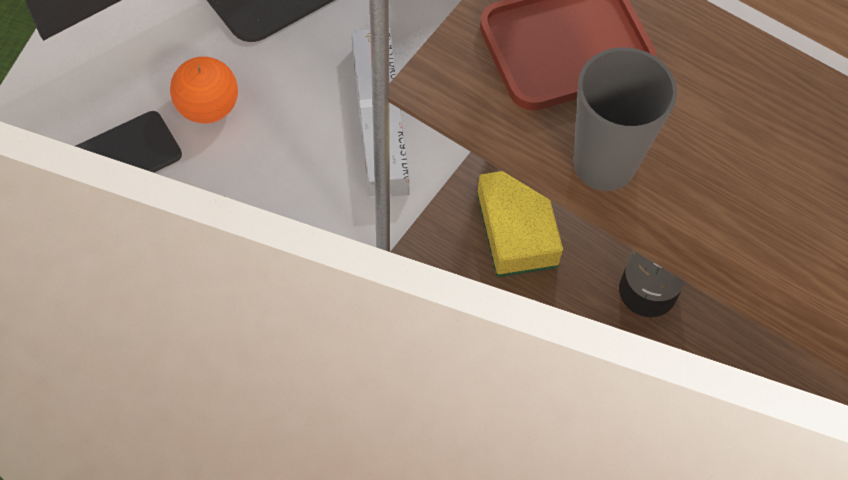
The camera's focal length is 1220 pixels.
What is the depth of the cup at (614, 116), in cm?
87.7
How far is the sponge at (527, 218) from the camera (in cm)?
123.8
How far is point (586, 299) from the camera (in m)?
1.235
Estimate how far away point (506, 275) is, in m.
1.243
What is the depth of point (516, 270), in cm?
123.7
